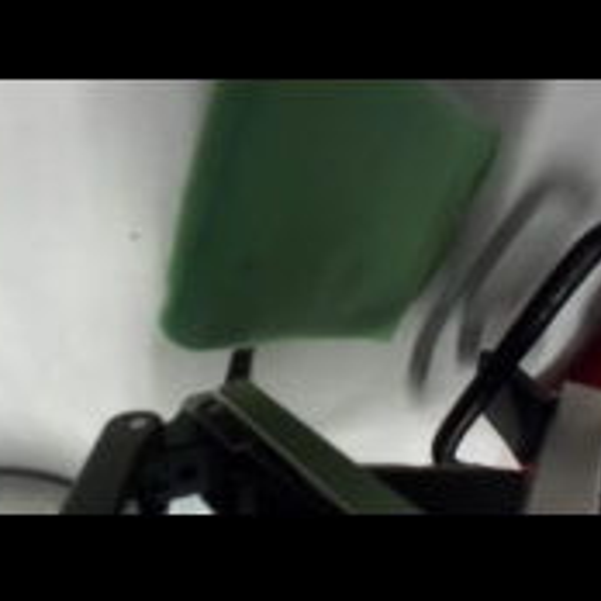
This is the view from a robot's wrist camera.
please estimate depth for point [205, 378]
6.9 inches
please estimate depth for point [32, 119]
5.0 inches
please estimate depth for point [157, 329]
6.4 inches
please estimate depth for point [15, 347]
6.3 inches
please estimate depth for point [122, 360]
6.6 inches
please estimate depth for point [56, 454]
7.3 inches
